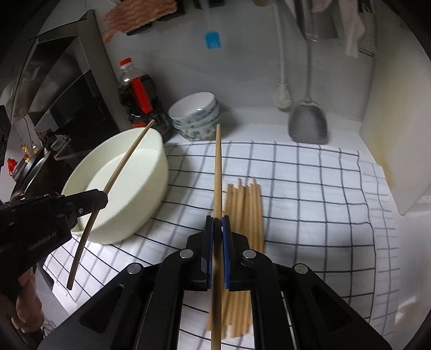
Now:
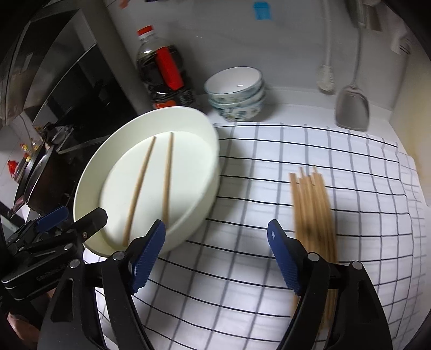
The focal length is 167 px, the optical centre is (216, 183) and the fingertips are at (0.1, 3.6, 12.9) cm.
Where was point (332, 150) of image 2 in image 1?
[276, 162]
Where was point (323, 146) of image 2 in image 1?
[267, 159]
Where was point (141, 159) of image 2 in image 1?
[114, 170]
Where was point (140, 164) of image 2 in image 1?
[113, 174]
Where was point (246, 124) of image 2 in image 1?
[201, 142]
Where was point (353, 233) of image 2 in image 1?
[287, 241]
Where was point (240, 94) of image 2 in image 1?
[191, 116]
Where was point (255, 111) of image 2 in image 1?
[209, 131]
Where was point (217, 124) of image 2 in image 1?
[178, 143]
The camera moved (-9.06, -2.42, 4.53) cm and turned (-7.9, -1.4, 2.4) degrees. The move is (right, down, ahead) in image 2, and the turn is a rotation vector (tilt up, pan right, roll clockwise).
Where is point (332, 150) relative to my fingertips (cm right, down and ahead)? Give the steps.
Same point in image 1: (276, 162)
Lens distortion: too large to triangulate
Depth by eye ≈ 24.4 cm
Right of the camera ≈ 21.0 cm
Down from the camera ≈ -6.1 cm
Offset = (right, down, depth) - fingertips = (21.0, -6.1, 24.4) - (0.1, 3.6, 12.9) = (20.9, -9.7, 11.5) cm
Between the fingers? no
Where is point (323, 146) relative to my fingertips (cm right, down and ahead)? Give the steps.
Same point in image 1: (267, 159)
Lens distortion: too large to triangulate
Depth by eye ≈ 25.0 cm
Right of the camera ≈ 19.3 cm
Down from the camera ≈ -6.7 cm
Offset = (right, down, depth) - fingertips = (19.3, -6.7, 25.0) - (0.1, 3.6, 12.9) = (19.2, -10.3, 12.1) cm
Between the fingers? no
